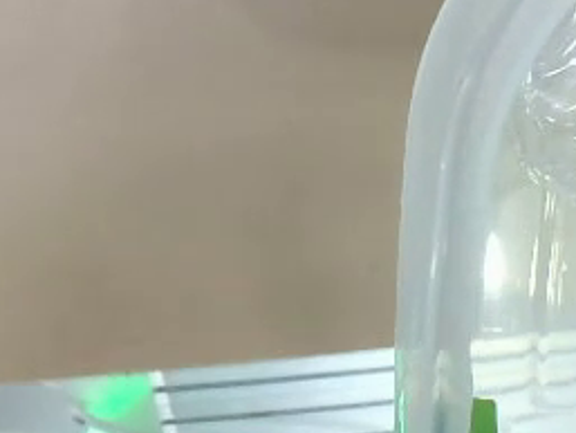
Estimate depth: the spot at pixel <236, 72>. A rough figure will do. about 337 millimetres
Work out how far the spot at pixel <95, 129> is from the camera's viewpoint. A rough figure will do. about 347 millimetres
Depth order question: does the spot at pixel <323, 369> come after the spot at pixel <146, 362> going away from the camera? yes
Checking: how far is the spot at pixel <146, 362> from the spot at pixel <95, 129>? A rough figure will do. about 123 millimetres
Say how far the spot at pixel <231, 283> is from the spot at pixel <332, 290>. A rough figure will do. about 47 millimetres
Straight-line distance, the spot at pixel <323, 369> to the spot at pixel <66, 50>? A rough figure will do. about 323 millimetres
